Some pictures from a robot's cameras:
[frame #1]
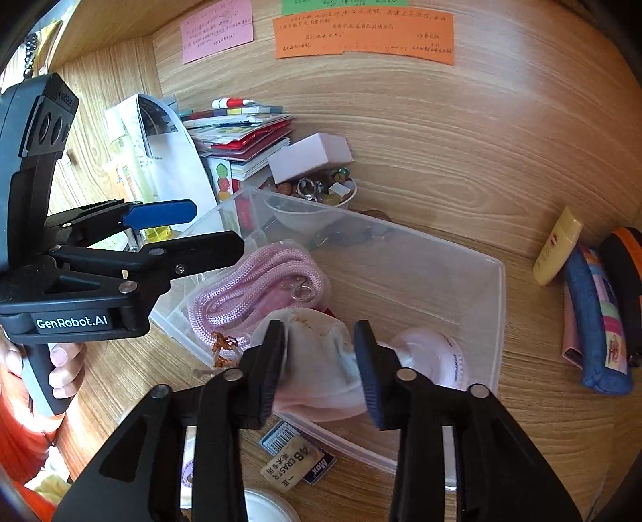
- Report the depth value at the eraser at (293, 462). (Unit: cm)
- Approximately 12.2 centimeters.
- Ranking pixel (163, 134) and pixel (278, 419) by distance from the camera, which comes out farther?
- Pixel (163, 134).
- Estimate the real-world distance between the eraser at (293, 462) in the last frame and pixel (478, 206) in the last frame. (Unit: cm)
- Approximately 31.9 centimeters.
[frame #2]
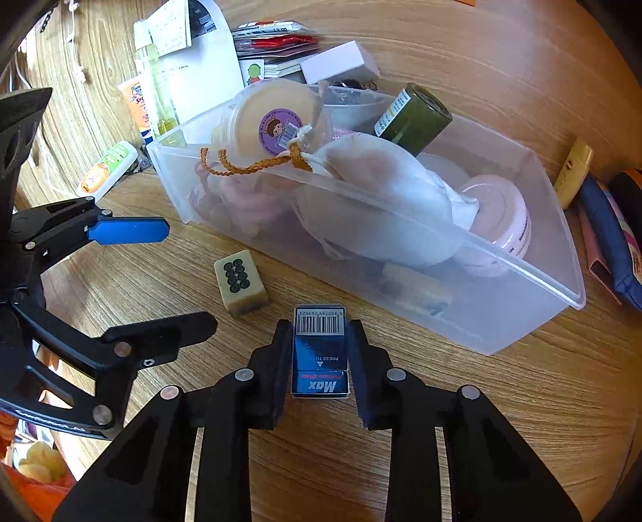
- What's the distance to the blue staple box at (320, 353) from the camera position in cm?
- Approximately 11.4 centimeters.
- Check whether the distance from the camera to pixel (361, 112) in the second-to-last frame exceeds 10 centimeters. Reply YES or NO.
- YES.
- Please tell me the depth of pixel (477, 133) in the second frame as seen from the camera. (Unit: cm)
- Approximately 15.1 centimeters.
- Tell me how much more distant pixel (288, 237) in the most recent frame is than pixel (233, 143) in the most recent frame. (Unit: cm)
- Approximately 2.6 centimeters.
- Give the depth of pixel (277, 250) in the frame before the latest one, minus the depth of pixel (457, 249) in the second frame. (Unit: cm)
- 14.4 centimeters.
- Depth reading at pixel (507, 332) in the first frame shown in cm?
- Approximately 18.7 centimeters.
